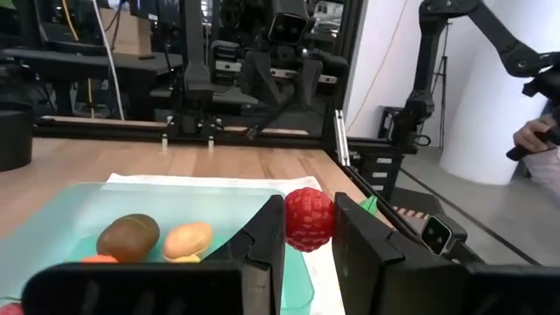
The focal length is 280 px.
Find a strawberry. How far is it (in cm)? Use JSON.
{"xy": [310, 206], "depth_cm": 9.9}
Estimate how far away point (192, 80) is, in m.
0.632
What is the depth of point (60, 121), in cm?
68.3
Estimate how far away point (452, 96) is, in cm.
346.9
